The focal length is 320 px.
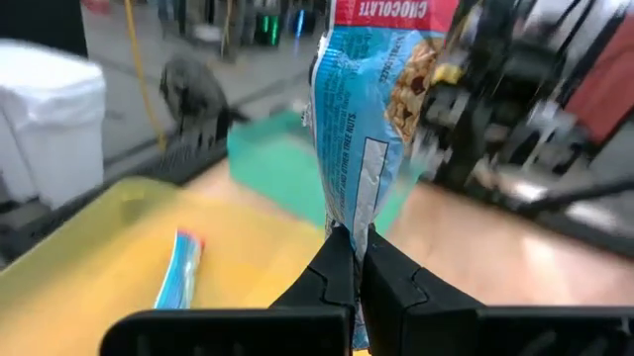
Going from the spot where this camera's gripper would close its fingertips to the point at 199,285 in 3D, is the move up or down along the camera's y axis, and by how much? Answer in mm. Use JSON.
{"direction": "down", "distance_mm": 83}

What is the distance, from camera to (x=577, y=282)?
46.4 cm

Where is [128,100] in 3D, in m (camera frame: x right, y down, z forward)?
(-1.475, -0.626, 2.456)

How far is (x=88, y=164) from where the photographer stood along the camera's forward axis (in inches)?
53.89

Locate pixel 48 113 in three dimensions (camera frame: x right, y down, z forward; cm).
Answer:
(-95.1, -23.9, 111.2)

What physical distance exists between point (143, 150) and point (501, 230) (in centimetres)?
199.2

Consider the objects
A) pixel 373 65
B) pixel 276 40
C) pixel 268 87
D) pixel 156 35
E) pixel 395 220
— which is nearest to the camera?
pixel 373 65

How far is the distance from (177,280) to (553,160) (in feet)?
1.427

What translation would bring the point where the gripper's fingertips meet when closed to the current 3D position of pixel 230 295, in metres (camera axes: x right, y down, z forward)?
(-0.098, 0.093, 0.204)

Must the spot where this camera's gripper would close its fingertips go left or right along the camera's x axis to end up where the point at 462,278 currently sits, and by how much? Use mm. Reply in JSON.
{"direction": "right", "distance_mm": 175}

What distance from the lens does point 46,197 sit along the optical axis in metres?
1.373

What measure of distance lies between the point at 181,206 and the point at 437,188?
0.456 meters

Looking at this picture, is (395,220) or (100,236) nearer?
(100,236)

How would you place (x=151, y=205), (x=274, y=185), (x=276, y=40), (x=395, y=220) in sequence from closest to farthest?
(x=151, y=205)
(x=274, y=185)
(x=395, y=220)
(x=276, y=40)

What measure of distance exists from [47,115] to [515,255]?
144.3cm

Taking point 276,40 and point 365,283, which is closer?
point 365,283

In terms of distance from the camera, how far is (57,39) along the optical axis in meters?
1.751

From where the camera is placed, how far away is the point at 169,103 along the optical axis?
6.183 feet

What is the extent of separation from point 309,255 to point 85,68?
135.5 centimetres

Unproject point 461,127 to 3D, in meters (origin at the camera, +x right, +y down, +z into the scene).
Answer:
(0.181, -0.070, 0.409)

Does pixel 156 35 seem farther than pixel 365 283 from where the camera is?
Yes

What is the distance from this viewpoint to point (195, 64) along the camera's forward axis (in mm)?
1735

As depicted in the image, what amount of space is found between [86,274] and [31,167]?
1386 millimetres

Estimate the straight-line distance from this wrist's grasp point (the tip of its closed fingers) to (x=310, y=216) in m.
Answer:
0.325

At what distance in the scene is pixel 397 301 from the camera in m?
0.062

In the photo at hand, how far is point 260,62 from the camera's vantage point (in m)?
3.926

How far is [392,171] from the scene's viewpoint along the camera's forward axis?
3.36 inches
